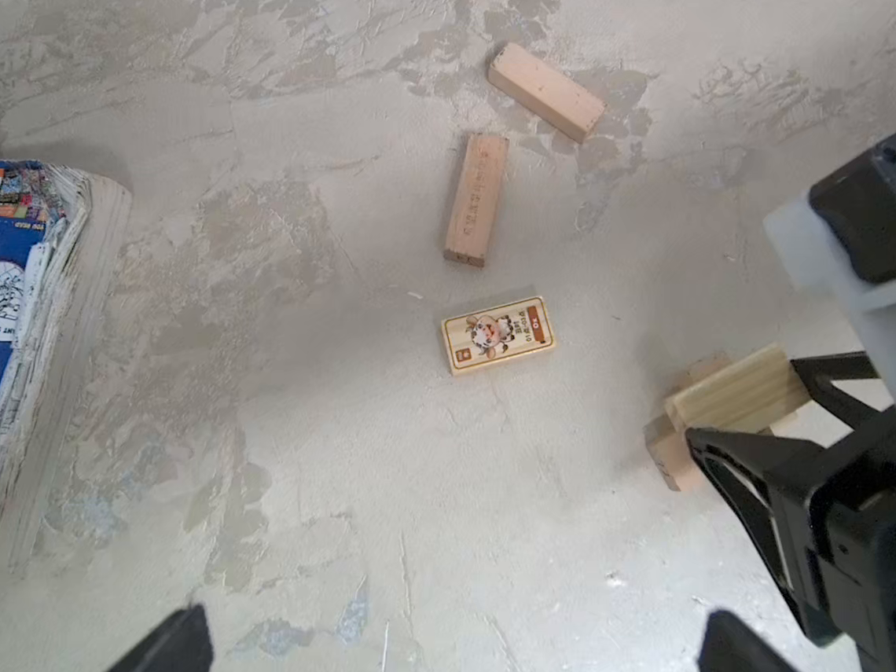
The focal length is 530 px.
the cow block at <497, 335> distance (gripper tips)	200 millimeters
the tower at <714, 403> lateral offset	right 125 millimeters
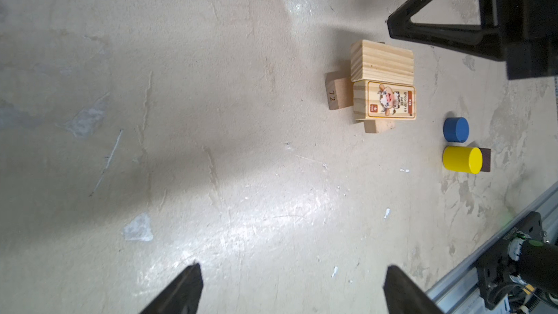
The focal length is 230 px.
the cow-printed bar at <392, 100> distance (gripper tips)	146 millimeters
